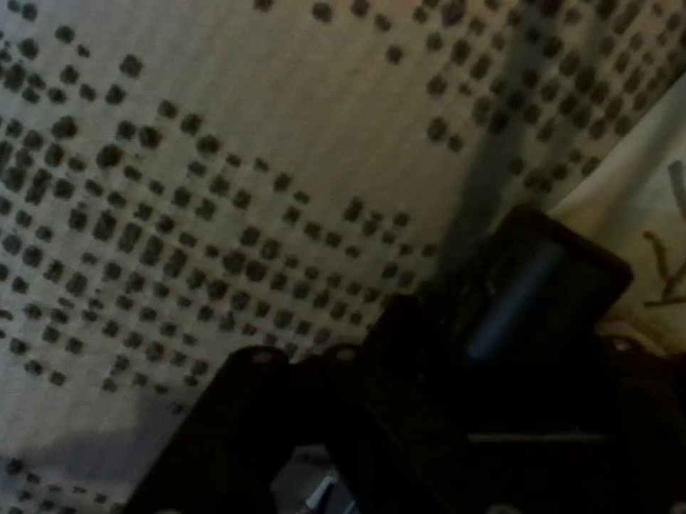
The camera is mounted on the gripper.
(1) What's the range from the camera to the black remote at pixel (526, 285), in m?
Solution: Approx. 0.130 m.
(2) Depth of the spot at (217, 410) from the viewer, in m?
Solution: Approx. 0.104 m.
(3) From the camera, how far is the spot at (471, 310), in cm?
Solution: Approx. 13.8 cm.
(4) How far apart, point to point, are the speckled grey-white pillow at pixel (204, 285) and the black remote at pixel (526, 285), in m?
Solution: Approx. 0.087 m.
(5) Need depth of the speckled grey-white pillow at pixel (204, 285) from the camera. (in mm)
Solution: Approx. 149 mm.
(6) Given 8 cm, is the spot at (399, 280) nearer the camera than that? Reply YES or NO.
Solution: NO.
